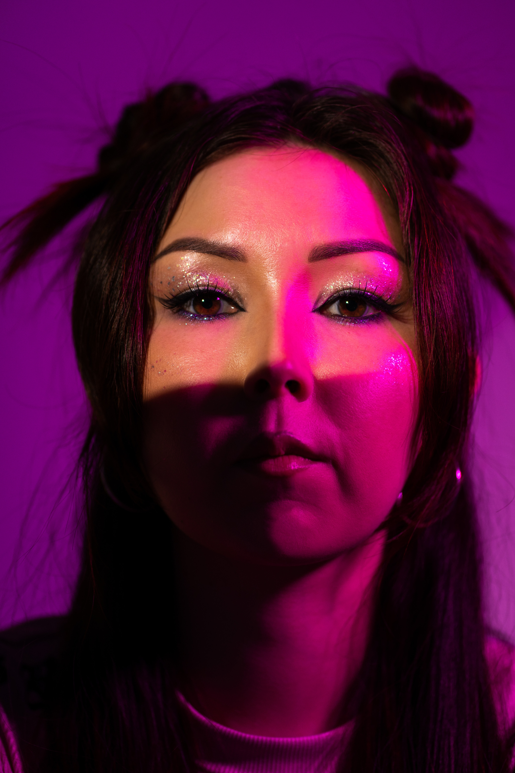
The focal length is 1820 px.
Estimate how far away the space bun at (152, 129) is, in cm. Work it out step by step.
Endpoints: (97, 169), (207, 94)
Real size ≈ 6.3 cm
Size in pixels = sqrt((207 - 97)^2 + (169 - 94)^2) = 133 px
Depth = focal length * real size / size in pixels = 1820 * 6.3 / 133 = 86.2 cm
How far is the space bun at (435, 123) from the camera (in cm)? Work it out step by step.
Endpoints: (394, 74), (455, 173)
Real size ≈ 5.5 cm
Size in pixels = sqrt((455 - 394)^2 + (173 - 74)^2) = 116 px
Depth = focal length * real size / size in pixels = 1820 * 5.5 / 116 = 86.3 cm
